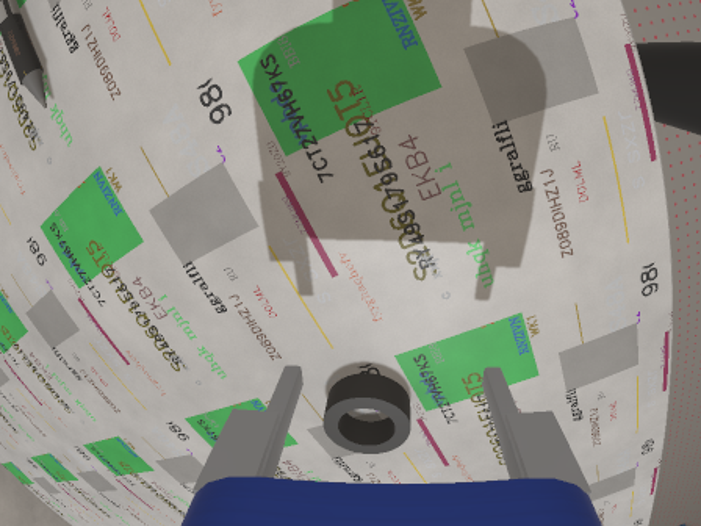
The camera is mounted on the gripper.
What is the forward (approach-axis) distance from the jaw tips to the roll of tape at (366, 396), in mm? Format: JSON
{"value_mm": 27}

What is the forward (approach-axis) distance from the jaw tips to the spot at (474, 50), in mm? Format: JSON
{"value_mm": 22}

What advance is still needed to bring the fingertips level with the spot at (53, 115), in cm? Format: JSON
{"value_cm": 2.6}

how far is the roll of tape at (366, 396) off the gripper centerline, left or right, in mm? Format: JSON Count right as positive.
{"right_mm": -14}

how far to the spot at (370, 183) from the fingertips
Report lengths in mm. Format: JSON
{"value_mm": 82}

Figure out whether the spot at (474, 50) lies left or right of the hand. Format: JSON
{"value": "right"}

